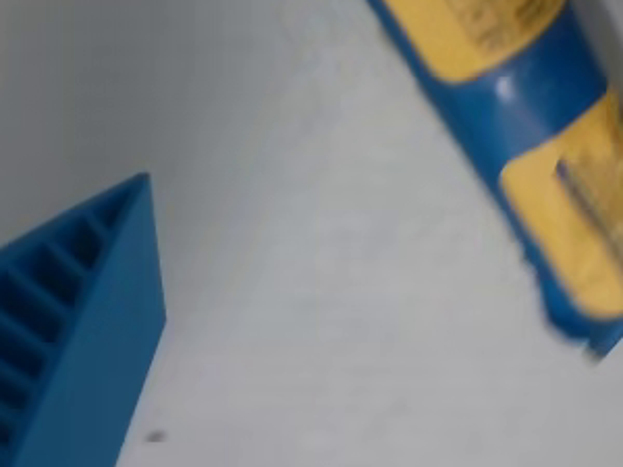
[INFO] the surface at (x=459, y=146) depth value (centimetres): 28.4
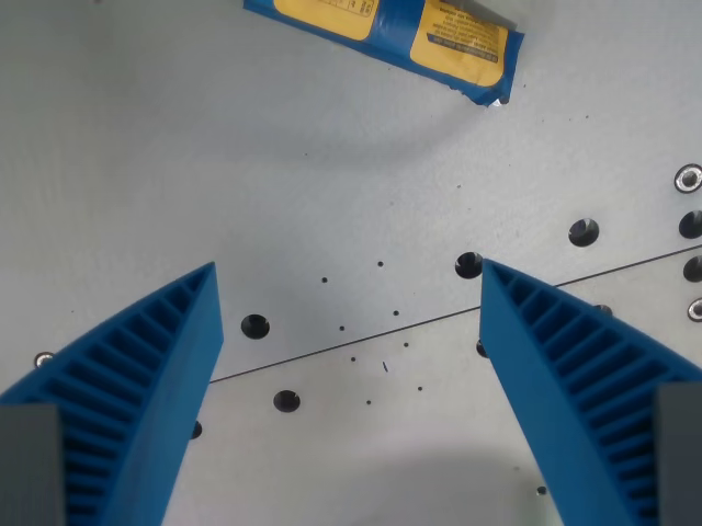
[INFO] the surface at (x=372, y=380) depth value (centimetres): 43.6
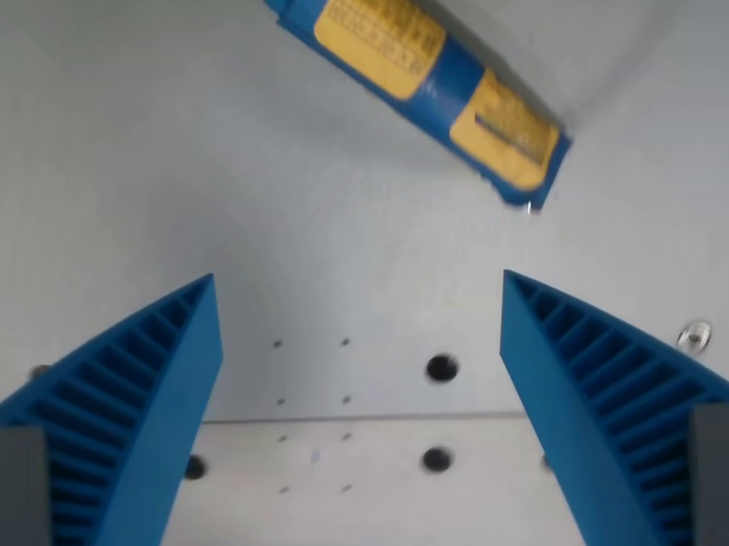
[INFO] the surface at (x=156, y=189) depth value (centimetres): 34.1
